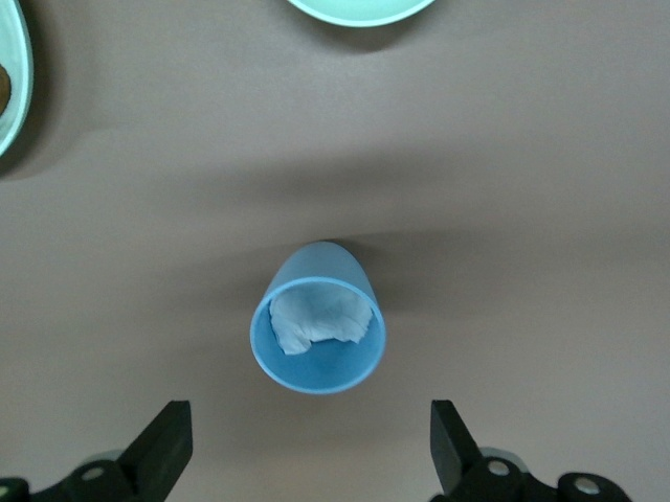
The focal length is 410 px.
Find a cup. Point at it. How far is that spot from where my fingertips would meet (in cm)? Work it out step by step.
Where the fingertips would meet: at (312, 408), depth ≈ 16.4 cm
Cup: at (333, 366), depth ≈ 27.7 cm
Forward = object depth − fingertip depth = 27.7 − 16.4 = 11.3 cm
Right of the fingertips ≈ 0.7 cm
Down from the fingertips ≈ 1.4 cm
Straight-line distance = √(forward² + right² + down²) = √(11.3² + 0.7² + 1.4²) = 11.4 cm
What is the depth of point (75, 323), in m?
0.348
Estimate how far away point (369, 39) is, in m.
0.276
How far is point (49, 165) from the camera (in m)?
0.301
